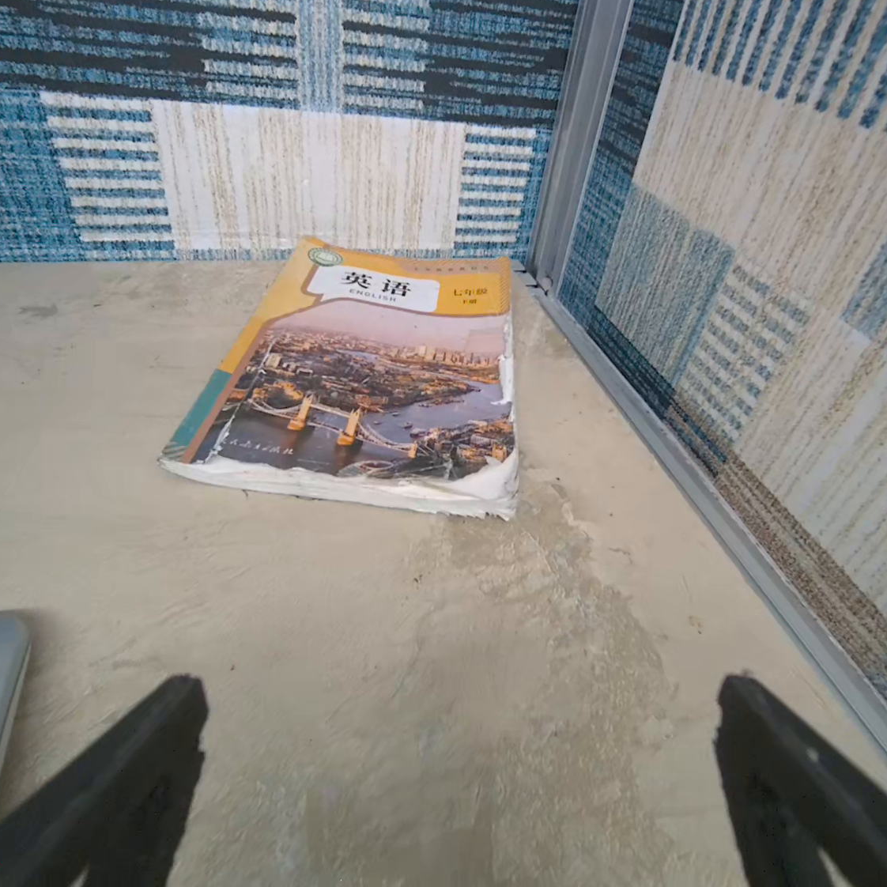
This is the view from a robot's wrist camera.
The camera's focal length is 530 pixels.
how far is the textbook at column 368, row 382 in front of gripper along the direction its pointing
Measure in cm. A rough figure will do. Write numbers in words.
Twenty-five centimetres.

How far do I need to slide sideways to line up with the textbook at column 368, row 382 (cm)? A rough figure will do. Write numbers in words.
Left by six centimetres.

